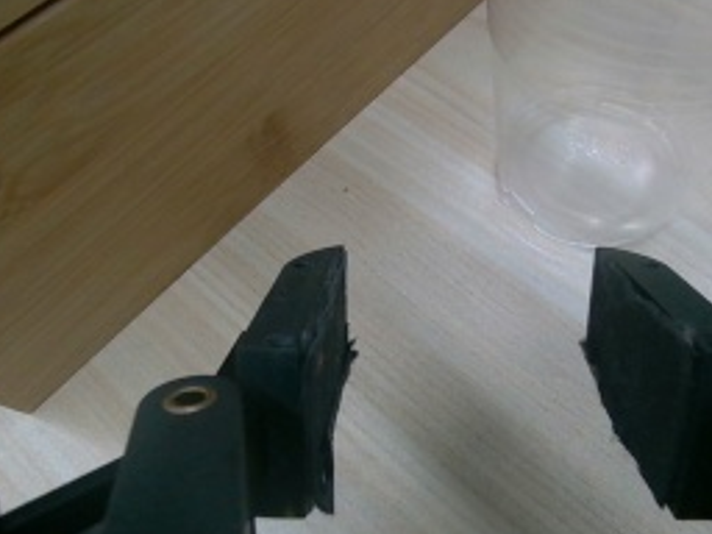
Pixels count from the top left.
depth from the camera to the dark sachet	No dark sachet in view.
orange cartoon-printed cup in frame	Nope.
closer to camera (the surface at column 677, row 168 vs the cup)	The cup.
